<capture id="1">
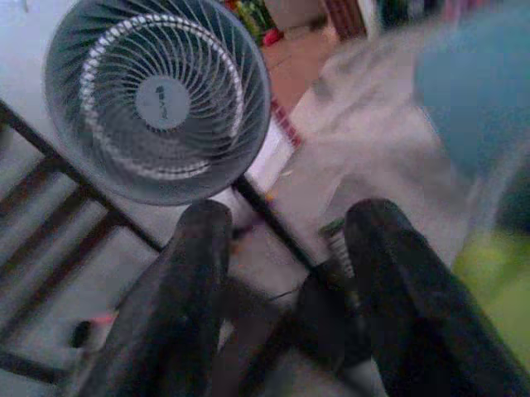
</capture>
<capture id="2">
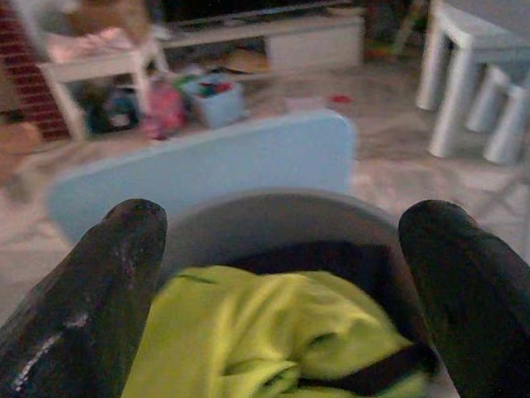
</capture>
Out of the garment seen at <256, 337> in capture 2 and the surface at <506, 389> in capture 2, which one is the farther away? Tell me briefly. The garment seen at <256, 337> in capture 2, I'd say.
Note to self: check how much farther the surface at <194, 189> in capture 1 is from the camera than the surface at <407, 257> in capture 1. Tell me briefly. Roughly 43.8 cm farther from the camera.
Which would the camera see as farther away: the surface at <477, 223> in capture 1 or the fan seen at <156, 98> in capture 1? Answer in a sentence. The fan seen at <156, 98> in capture 1 is more distant.
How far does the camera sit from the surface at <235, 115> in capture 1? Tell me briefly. Around 48.2 cm.
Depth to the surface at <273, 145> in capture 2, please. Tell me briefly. Approximately 45.3 cm.
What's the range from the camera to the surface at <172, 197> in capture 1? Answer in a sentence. I'd say 49.5 cm.
